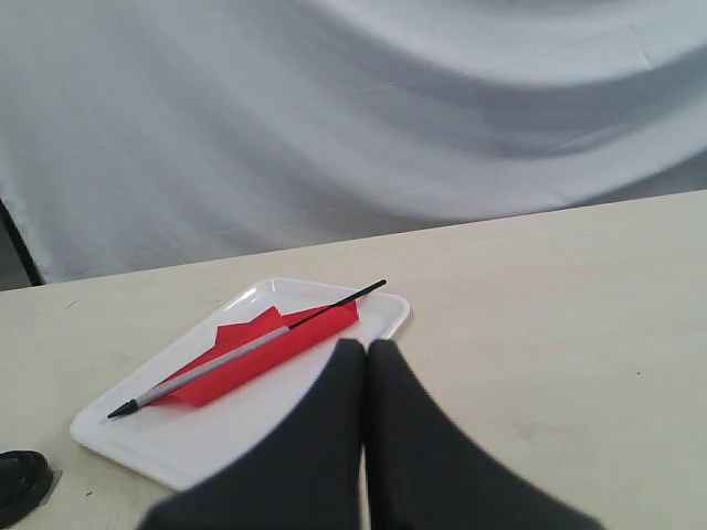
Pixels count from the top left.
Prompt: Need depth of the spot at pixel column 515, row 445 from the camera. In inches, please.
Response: 14.4 in.

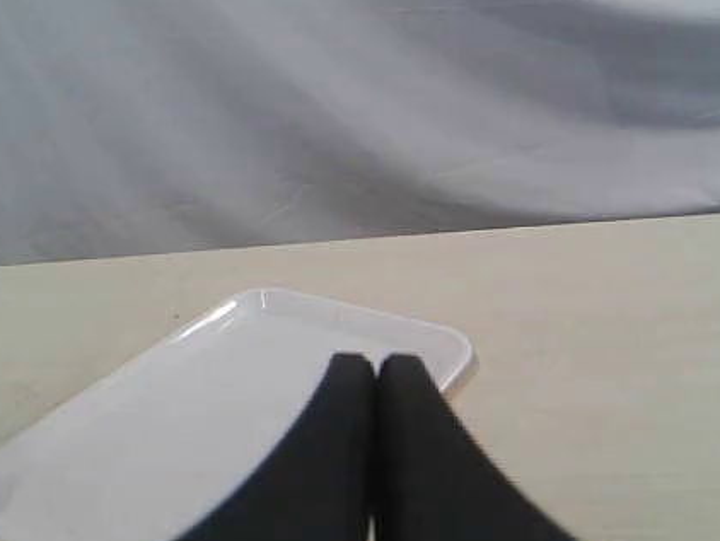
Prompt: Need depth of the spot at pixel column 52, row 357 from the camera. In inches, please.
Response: 23.0 in.

